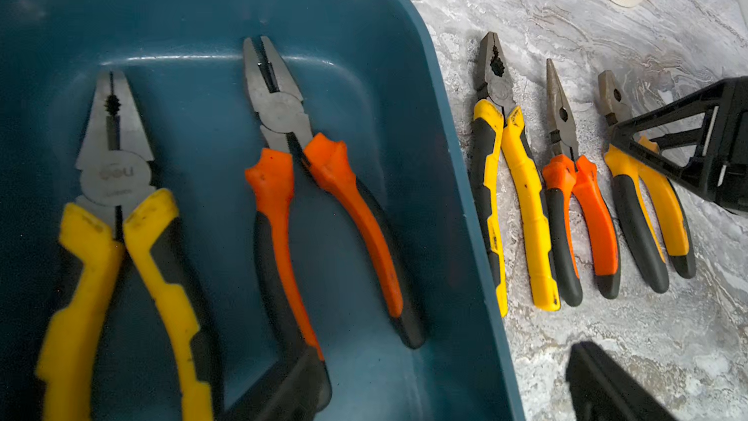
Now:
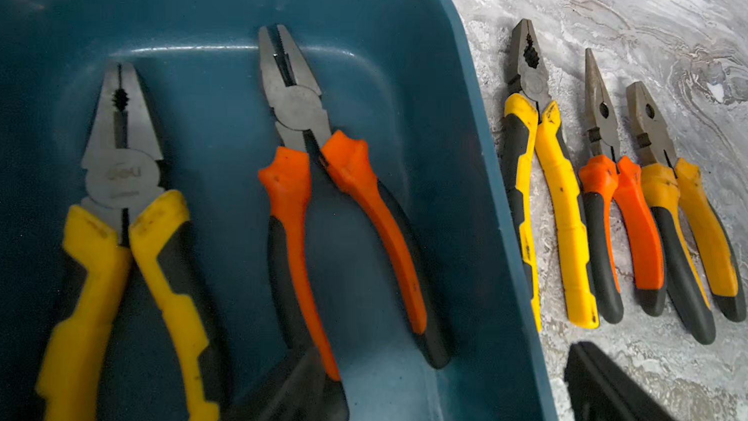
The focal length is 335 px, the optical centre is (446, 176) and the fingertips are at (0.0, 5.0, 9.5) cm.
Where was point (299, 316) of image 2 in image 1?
[285, 303]
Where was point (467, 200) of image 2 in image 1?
[437, 194]
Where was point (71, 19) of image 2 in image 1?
[64, 31]
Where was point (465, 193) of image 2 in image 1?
[436, 188]
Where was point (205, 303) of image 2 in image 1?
[195, 292]
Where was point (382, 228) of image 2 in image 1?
[361, 222]
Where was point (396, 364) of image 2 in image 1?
[375, 347]
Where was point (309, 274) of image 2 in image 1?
[293, 264]
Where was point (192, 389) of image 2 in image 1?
[184, 371]
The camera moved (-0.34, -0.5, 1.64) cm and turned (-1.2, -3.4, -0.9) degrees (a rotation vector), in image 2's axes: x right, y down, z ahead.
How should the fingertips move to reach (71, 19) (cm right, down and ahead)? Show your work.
Same point in image 1: (64, 31)
Lens distortion: small
Corrected for the turn = (64, 31) rotated by (1.2, 3.4, 0.9) degrees = (106, 26)
Parallax in x = 106 - 71 = 35 px
Pixels from centre = 106 - 446 = -340 px
Depth = (focal length · move right - pixels from centre · move ahead) / parallax = (335 · (-0.34) - (-340) · 1.64) / 35 = (-113.9 - (-557.6)) / 35 = 443.7 / 35 = 12.7 cm
Right of the camera ≈ -14.3 cm
Down from the camera ≈ -5.6 cm
From the fingertips = (right, down, depth) - fingertips = (-14.3, -5.6, 12.7) - (0.0, 5.0, 9.5) = (-14.3, -10.6, 3.2) cm
If I closed now, would that point be between the fingertips? no
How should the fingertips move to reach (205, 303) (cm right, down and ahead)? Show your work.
Same point in image 1: (195, 292)
Lens distortion: small
Corrected for the turn = (195, 292) rotated by (1.2, 3.4, 0.9) degrees = (225, 276)
Parallax in y = 276 - 303 = -27 px
Pixels from centre = 276 - 176 = 100 px
Depth = (focal length · move down - pixels from centre · move ahead) / parallax = (335 · (-0.5) - 100 · 1.64) / (-27) = (-167.5 - 164) / (-27) = -331.5 / (-27) = 12.3 cm
Right of the camera ≈ -8.9 cm
Down from the camera ≈ 4.4 cm
From the fingertips = (right, down, depth) - fingertips = (-8.9, 4.4, 12.3) - (0.0, 5.0, 9.5) = (-8.9, -0.6, 2.8) cm
If I closed now, would that point be between the fingertips? no
